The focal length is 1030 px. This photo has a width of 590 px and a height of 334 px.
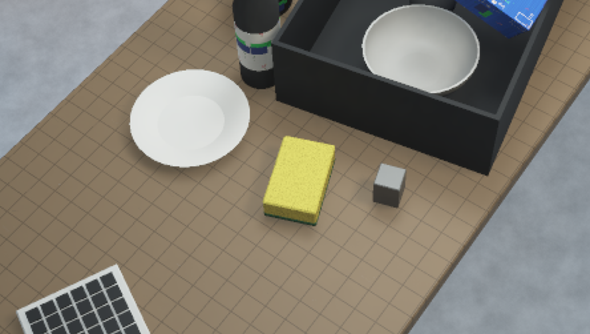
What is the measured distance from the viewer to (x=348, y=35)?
4.749 feet

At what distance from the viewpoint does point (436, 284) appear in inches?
48.53

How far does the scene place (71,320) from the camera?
1206 millimetres

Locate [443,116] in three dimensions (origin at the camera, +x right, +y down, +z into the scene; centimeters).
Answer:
(18.1, -6.2, 125.4)

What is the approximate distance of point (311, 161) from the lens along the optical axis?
129.6 cm

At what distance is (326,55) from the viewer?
1.429 metres

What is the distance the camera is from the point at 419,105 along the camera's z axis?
4.129ft

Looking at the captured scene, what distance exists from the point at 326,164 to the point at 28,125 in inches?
41.71

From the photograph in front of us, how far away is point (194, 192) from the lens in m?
1.315

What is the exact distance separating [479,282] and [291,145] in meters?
0.740

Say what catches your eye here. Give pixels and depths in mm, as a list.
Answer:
- block (390, 185): 1259 mm
- bowl (421, 48): 1423 mm
- bottle (255, 19): 1286 mm

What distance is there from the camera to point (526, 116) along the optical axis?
53.61 inches

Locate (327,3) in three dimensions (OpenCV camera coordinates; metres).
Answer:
(0.046, -0.230, 1.433)
